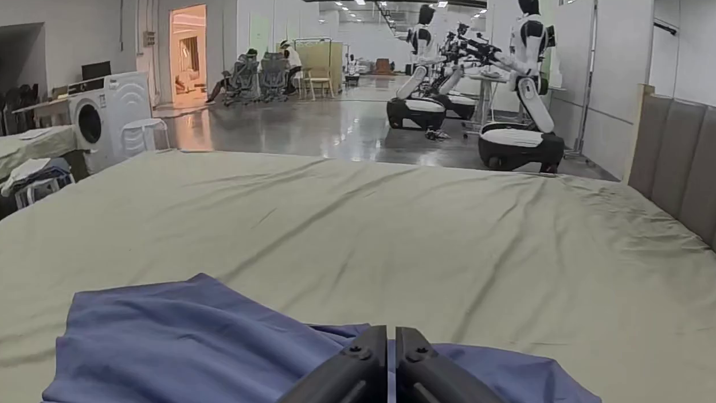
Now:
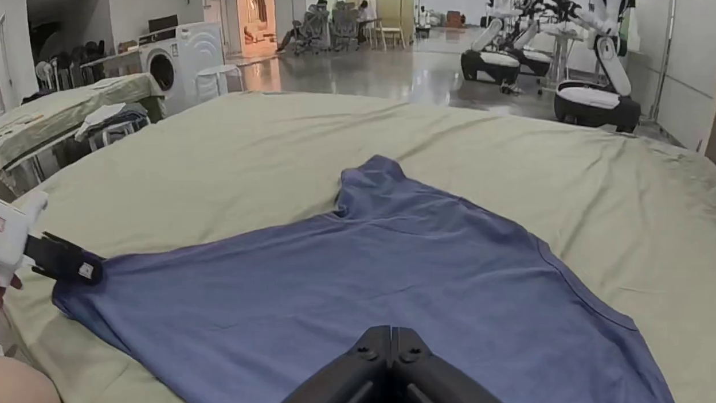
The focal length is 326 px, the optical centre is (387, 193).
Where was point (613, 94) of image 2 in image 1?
[535, 132]
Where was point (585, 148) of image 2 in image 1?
[501, 195]
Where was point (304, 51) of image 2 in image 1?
[234, 103]
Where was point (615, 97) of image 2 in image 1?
[538, 135]
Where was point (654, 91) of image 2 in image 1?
[577, 124]
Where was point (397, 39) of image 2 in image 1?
[326, 89]
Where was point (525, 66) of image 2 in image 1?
[451, 110]
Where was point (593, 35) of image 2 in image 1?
[514, 77]
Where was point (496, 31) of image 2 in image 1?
[421, 78]
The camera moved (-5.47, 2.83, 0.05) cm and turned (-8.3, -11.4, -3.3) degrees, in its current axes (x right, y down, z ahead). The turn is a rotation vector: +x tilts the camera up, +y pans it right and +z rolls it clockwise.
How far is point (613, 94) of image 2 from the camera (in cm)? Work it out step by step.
Same point in image 1: (535, 132)
Lens distortion: too large to triangulate
Depth by eye ~ 211.2 cm
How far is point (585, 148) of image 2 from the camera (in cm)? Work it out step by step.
Same point in image 1: (501, 195)
Lens distortion: too large to triangulate
Depth by eye ~ 77.4 cm
